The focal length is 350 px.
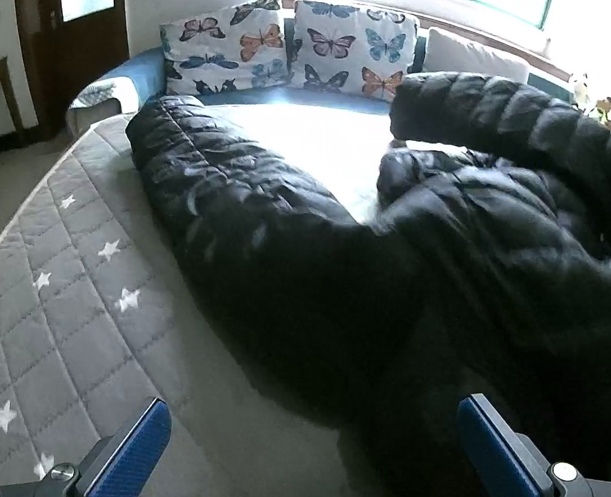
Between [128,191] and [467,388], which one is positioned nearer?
[467,388]

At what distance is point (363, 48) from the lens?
1698mm

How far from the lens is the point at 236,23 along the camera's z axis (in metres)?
1.593

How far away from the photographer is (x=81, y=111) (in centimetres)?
116.4

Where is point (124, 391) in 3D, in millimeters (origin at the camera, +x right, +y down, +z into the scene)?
(-141, 105, 225)

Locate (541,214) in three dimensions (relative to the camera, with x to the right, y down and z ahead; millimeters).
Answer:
(153, -27, 188)

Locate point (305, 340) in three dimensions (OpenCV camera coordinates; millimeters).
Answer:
(0, 59, 218)

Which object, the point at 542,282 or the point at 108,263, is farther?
the point at 108,263

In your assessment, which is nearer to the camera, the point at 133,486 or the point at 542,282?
the point at 133,486

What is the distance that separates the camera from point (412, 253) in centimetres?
19.0

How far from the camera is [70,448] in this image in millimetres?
183

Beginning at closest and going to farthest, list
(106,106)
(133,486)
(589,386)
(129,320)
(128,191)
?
(133,486), (589,386), (129,320), (128,191), (106,106)

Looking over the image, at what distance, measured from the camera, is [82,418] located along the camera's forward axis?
0.203 m

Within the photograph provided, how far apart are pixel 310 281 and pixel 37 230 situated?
1.245ft

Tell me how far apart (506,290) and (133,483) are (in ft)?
0.626

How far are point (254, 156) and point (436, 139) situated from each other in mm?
286

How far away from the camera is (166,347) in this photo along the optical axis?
0.257 metres

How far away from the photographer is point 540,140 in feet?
1.143

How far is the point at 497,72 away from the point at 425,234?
7.356ft

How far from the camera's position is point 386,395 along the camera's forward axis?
18.2cm

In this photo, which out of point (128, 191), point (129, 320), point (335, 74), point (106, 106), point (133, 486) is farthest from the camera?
point (335, 74)

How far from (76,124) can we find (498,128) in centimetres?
153.6

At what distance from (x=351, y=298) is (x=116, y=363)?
0.196m
